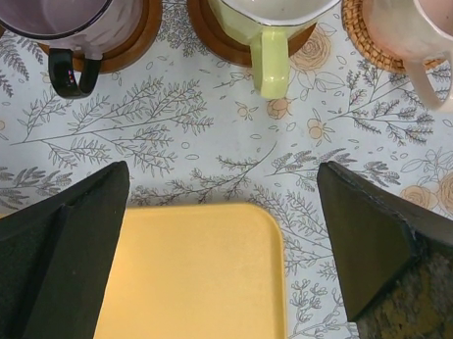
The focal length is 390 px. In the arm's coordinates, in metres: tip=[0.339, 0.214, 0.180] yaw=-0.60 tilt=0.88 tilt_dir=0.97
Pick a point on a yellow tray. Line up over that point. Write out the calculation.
Yellow tray: at (196, 286)
Spot straight below the gripper: (224, 147)
Offset right in the picture ≈ -0.023 m
Offset up in the picture ≈ -0.117 m
Picture right, in the arm's axes = (cos(yaw), sin(yaw)) = (cos(-0.60), sin(-0.60)) = (0.825, -0.565)
Picture up, in the arm's axes = (-sin(yaw), cos(yaw)) = (0.565, 0.825)
Move = offset right * picture right + offset up * picture up = -0.023 * (0.825, -0.565) + (-0.117) * (0.565, 0.825) = (-0.085, -0.084) m
Target = tip + move = (0.339, 0.214) + (-0.085, -0.084) = (0.254, 0.130) m
Length of the move = sqrt((-0.085)^2 + (-0.084)^2) = 0.120 m
Lined up before the move (within 0.02 m)? 0.120 >= 0.02, so no
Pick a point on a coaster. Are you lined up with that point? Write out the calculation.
Coaster: at (373, 53)
Spot straight below the gripper: (224, 147)
Offset right in the picture ≈ 0.124 m
Offset up in the picture ≈ 0.079 m
Picture right, in the arm's axes = (cos(yaw), sin(yaw)) = (cos(-0.60), sin(-0.60)) = (0.825, -0.565)
Picture up, in the arm's axes = (-sin(yaw), cos(yaw)) = (0.565, 0.825)
Move = offset right * picture right + offset up * picture up = 0.124 * (0.825, -0.565) + 0.079 * (0.565, 0.825) = (0.147, -0.005) m
Target = tip + move = (0.339, 0.214) + (0.147, -0.005) = (0.486, 0.209) m
Length of the move = sqrt(0.147^2 + (-0.005)^2) = 0.147 m
Lined up (within 0.02 m)? 0.147 >= 0.02, so no
